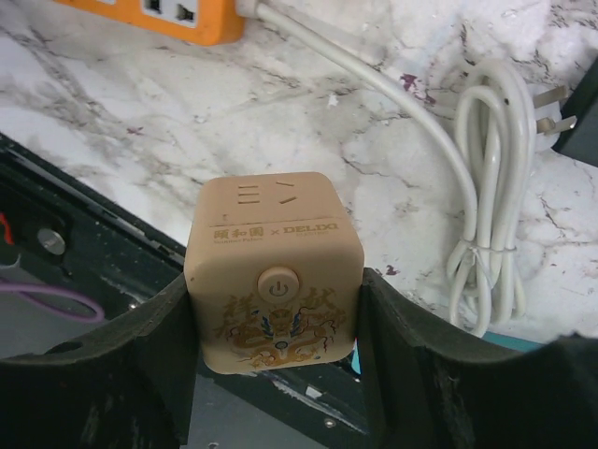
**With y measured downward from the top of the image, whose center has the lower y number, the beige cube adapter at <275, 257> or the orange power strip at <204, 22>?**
the orange power strip

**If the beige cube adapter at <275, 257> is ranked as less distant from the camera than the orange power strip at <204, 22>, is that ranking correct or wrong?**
correct

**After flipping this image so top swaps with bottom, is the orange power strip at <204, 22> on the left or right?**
left

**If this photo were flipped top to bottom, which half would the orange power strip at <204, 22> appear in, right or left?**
left

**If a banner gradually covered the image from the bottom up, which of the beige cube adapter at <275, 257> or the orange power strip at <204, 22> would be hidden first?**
the beige cube adapter

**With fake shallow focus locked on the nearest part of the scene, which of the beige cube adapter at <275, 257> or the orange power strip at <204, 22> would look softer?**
the orange power strip

